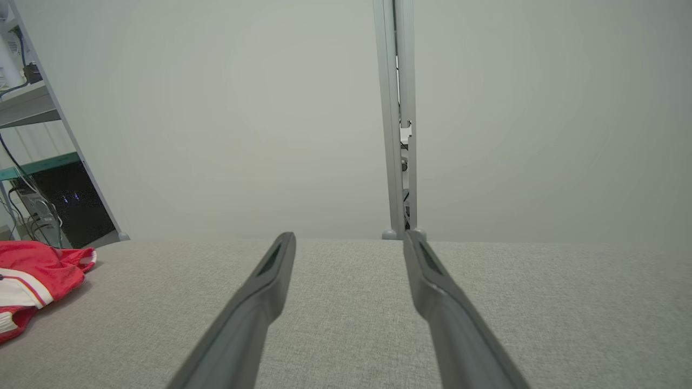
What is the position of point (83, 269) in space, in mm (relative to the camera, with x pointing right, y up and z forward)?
(-413, -85, 406)

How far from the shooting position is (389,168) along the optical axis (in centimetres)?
61.3

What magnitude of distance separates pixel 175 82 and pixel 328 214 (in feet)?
1.64

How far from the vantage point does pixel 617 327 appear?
0.669 feet

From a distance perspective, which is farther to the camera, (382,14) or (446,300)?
(382,14)

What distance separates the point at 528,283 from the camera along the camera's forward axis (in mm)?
265

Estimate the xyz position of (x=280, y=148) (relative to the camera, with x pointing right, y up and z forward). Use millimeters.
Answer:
(-160, 167, 653)

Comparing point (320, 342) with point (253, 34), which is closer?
point (320, 342)

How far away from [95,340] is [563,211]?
78.1 centimetres

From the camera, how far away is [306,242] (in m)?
0.43

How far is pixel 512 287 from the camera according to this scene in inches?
10.34

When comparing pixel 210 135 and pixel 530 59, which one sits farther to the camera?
pixel 210 135

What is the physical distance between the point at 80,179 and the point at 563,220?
2269 mm

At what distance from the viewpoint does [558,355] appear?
0.621 feet

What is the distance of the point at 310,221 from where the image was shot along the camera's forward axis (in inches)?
28.43

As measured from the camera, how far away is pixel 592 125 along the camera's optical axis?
47.5 centimetres

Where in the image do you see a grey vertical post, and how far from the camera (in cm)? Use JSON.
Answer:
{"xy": [393, 118], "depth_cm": 56.7}

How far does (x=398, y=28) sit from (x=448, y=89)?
150 millimetres

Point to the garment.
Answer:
(38, 275)
